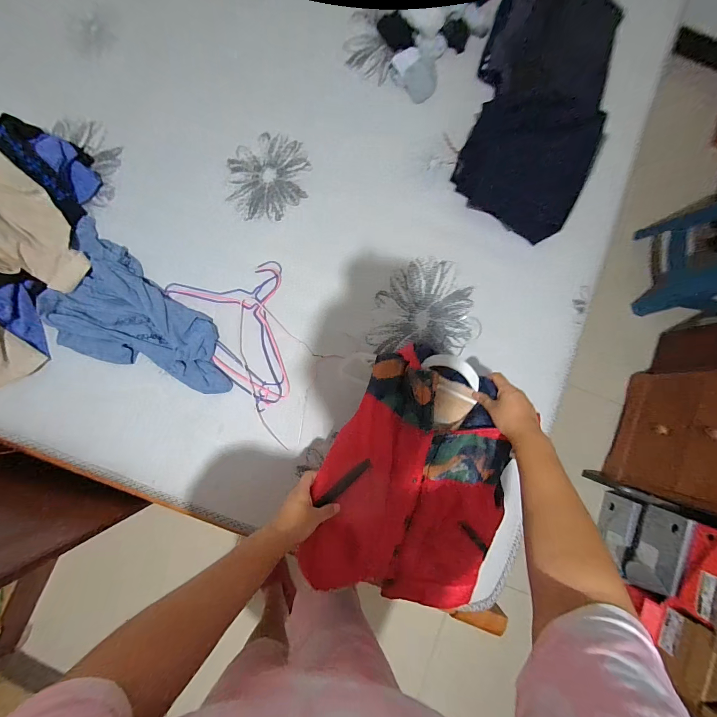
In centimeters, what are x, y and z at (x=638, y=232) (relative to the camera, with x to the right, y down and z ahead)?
(116.1, -52.5, 138.7)

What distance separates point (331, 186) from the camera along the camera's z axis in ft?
2.773

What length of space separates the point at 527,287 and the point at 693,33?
170.6 centimetres

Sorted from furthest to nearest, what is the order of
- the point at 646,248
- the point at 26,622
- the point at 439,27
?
the point at 646,248 > the point at 26,622 > the point at 439,27

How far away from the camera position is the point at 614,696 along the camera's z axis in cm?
24.0

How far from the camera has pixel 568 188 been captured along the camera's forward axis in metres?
0.750

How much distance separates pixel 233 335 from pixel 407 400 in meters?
0.434

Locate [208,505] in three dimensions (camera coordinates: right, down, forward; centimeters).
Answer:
(-33.1, 32.3, 73.5)

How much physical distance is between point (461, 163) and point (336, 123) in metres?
0.333

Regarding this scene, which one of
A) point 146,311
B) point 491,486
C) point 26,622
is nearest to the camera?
point 491,486

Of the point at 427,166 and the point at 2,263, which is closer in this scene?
the point at 2,263

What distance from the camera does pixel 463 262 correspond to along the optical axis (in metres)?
0.875

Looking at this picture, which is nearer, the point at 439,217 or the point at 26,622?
the point at 439,217

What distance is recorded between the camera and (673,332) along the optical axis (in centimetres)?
126.1

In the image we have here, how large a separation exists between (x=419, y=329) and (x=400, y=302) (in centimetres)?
8.1

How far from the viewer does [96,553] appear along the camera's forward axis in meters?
1.181

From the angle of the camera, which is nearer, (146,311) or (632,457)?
(146,311)

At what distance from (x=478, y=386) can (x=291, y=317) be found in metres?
0.439

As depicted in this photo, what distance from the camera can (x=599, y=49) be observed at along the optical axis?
31.71 inches

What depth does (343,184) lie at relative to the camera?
0.852m

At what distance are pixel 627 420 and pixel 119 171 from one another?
172.9cm

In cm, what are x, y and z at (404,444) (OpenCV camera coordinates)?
(8.1, 15.3, 59.3)

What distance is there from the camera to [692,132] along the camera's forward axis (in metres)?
1.400
